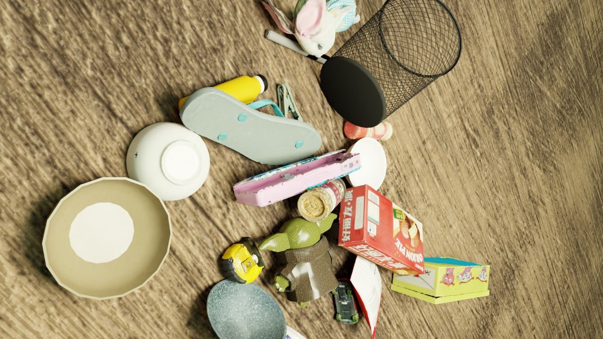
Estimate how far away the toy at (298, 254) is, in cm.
74.6
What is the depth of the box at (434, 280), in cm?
98.2
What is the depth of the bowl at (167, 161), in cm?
60.1
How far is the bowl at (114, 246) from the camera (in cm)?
55.3
